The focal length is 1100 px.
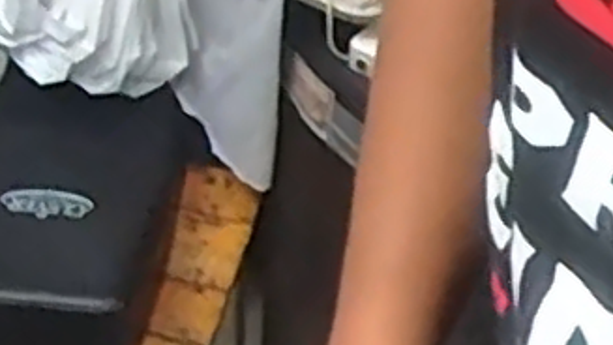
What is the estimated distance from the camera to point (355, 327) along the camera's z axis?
1.356ft

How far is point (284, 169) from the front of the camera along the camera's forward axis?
1.058 m

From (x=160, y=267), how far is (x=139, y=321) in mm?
61

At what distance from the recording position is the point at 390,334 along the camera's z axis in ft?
1.321

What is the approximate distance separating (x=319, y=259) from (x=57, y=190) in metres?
0.259

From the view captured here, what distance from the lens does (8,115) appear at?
110.1 cm

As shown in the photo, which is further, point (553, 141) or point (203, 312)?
point (203, 312)

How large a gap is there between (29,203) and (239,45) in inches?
9.63

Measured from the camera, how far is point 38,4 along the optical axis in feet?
3.330

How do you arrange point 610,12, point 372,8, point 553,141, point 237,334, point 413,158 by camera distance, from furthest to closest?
point 237,334 > point 372,8 > point 413,158 > point 553,141 > point 610,12

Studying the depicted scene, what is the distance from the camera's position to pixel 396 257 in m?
0.405

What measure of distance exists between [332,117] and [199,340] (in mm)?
248

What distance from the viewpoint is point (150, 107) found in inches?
43.43

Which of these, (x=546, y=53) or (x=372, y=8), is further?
(x=372, y=8)

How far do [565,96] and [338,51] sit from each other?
692 millimetres

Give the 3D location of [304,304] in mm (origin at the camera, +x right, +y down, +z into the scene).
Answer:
(-2, 135, 1136)

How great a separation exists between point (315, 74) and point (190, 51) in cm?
15.0

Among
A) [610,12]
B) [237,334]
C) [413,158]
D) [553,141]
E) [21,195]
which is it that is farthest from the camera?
[237,334]

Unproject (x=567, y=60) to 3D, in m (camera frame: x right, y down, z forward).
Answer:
(0.058, -0.025, 0.251)

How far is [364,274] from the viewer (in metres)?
0.415

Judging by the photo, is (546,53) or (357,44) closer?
(546,53)

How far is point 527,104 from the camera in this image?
266 millimetres

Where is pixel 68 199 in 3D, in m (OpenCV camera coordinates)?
(-0.222, 0.026, 1.017)
